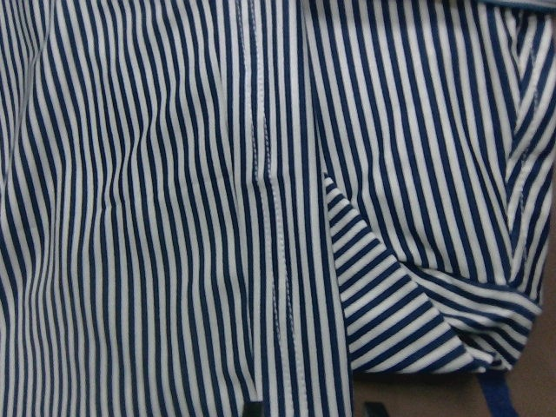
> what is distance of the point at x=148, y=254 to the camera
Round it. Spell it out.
Twenty centimetres
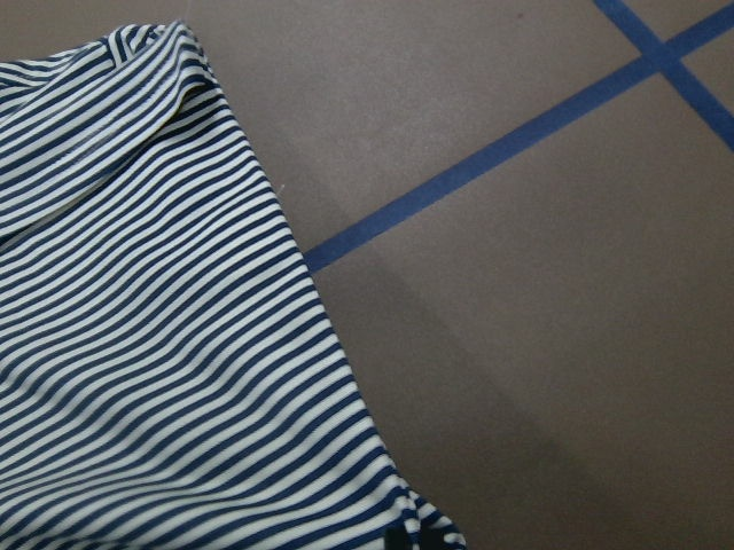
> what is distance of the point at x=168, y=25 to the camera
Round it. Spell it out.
Twenty-seven centimetres
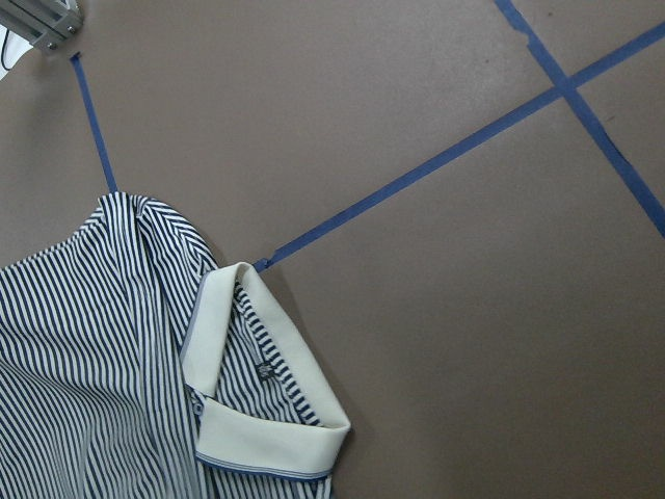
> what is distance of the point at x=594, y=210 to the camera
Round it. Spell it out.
Thirty-three centimetres
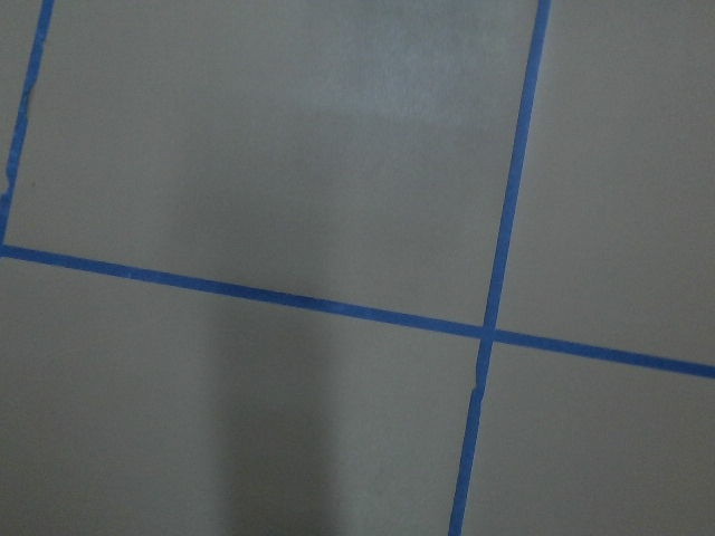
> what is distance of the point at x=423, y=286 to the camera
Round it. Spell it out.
Forty-one centimetres
